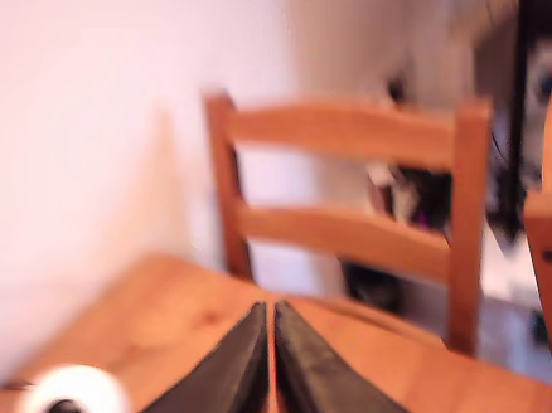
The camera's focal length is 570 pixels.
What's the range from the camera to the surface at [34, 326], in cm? It's about 59.4 centimetres away.
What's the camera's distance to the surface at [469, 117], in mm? The camera is 476 millimetres from the surface at [469, 117].
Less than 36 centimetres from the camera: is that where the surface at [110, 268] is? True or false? false
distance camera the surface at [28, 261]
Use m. Close to 0.574 metres.
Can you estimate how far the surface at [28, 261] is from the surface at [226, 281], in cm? They're about 20.7 centimetres apart.
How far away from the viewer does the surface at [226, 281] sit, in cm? The surface at [226, 281] sits about 63.0 centimetres away.
